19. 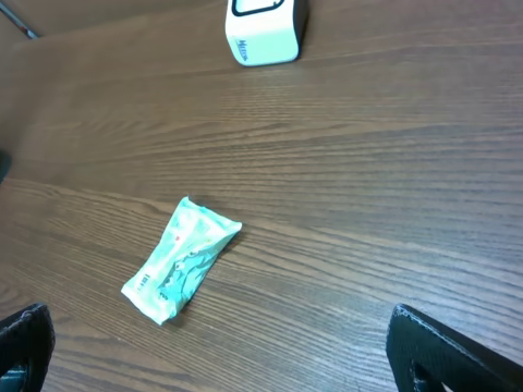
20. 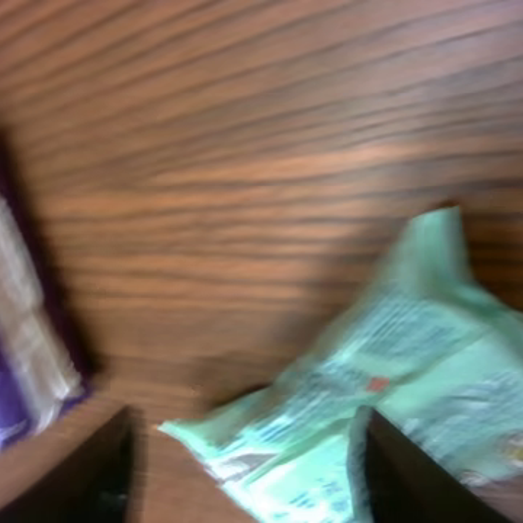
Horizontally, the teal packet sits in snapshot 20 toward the right.
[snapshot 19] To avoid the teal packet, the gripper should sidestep right.
